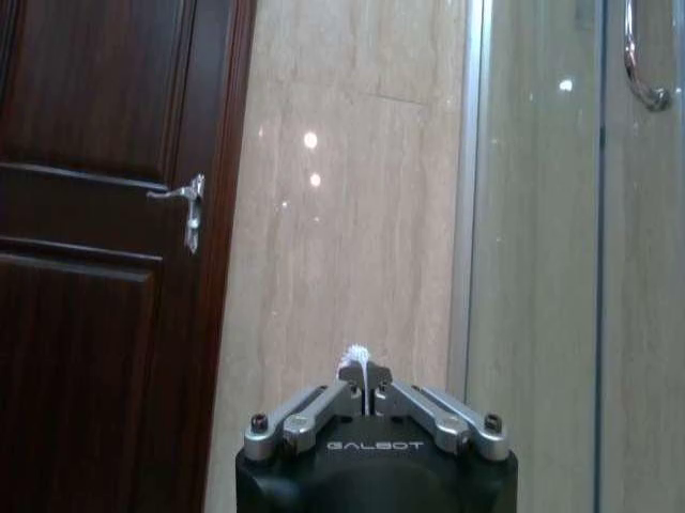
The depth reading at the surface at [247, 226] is 0.76 m.
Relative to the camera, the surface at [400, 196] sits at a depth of 0.80 m.
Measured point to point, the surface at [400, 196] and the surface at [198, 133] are 0.53 m apart.
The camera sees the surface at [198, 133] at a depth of 0.87 m.
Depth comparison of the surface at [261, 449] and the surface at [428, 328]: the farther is the surface at [428, 328].
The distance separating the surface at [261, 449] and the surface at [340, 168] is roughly 0.71 m.
